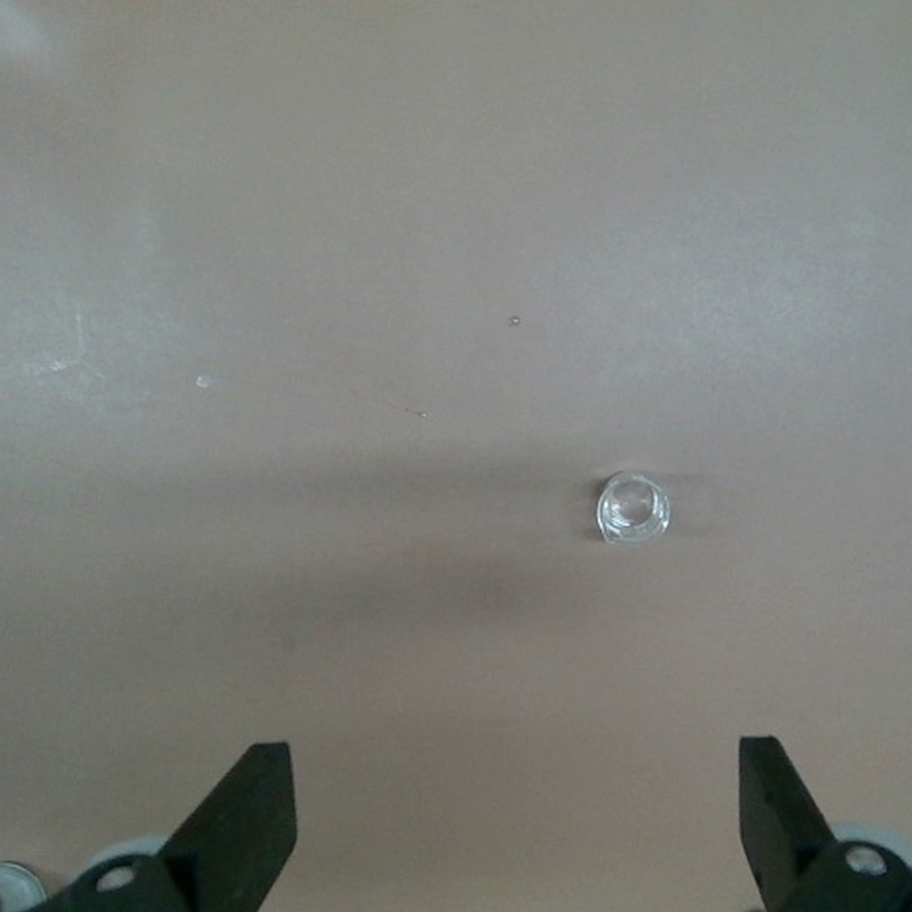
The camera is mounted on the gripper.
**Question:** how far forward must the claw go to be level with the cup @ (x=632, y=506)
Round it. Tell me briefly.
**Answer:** The approach-axis offset between the TCP and the cup @ (x=632, y=506) is 17 inches.

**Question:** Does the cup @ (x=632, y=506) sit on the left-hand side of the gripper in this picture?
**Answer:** nope

